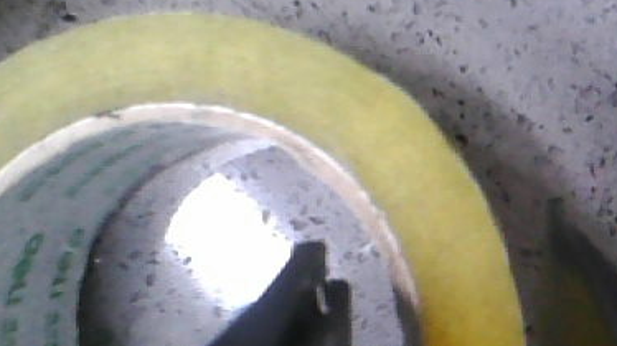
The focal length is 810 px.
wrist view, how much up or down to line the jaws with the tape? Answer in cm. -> Around 1.2 cm up, I think.
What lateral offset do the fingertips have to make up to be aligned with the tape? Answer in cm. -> About 6.7 cm left.
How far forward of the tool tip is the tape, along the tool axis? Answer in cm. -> That'd be 1.7 cm.
